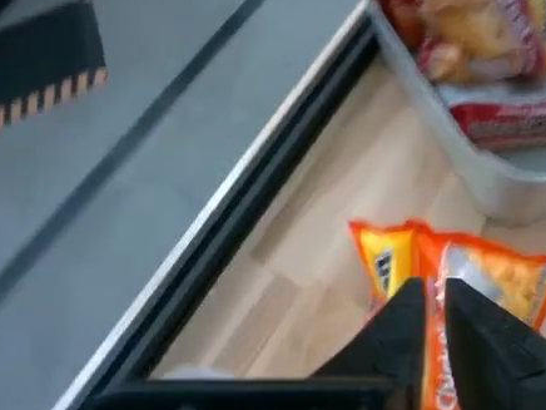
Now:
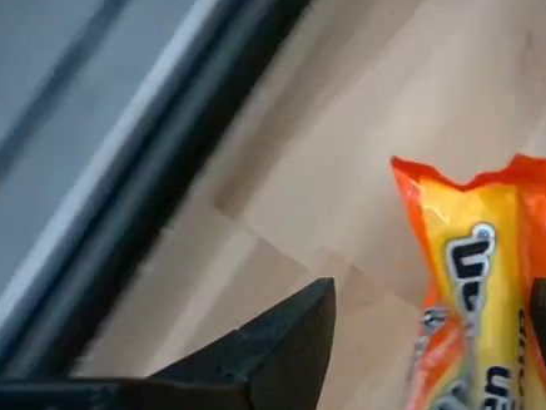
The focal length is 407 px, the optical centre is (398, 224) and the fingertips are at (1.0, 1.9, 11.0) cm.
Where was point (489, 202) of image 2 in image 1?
[395, 239]
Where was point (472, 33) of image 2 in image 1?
[394, 162]
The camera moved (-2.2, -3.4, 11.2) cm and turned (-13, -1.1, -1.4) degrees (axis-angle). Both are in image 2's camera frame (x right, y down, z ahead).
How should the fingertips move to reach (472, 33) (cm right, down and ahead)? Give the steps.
In image 1: (394, 162)
Lens distortion: small
With the camera's turn undone = (394, 162) rotated by (13, 1.1, 1.4) degrees = (405, 62)
Parallax in x = 405 - 472 = -67 px
Pixels from centre = 405 - 398 = 7 px
Depth = (focal length * move right - pixels from centre * move ahead) / parallax = (407 * (-2.2) - 7 * 11.2) / (-67) = (-895.4 - 78.4) / (-67) = -973.8 / (-67) = 14.5 cm
Right of the camera = (x - centre x) * depth / focal length = (472 - 398) * 14.5 / 407 = 2.6 cm
Down from the camera = (y - centre y) * depth / focal length = (33 - 224) * 14.5 / 407 = -6.8 cm
Offset = (right, down, depth) - fingertips = (2.6, -6.8, 14.5) - (1.0, 1.9, 11.0) = (1.6, -8.7, 3.5) cm
If I closed now, would that point be between the fingertips? no
